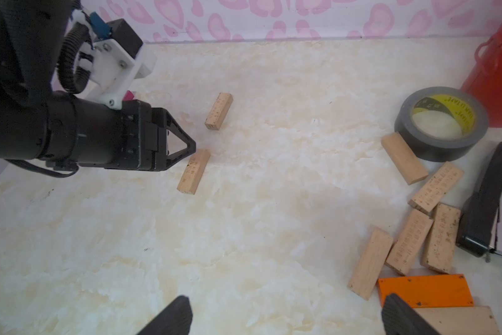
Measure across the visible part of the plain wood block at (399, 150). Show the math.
Real size ≈ 7.7 cm
Endpoints: (389, 135), (419, 180)
Apparent size = √((419 − 389)² + (180 − 135)²) = 54 px
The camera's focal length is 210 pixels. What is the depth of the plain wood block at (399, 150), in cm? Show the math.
Distance from the camera = focal length × real size ÷ apparent size = 210 × 7.7 ÷ 54 = 29.9 cm
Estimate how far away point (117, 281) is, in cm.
30.5
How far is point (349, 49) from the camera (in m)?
0.431
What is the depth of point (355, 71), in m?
0.403
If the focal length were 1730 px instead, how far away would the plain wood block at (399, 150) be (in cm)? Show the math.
Distance from the camera = focal length × real size ÷ apparent size = 1730 × 7.7 ÷ 54 = 246.7 cm
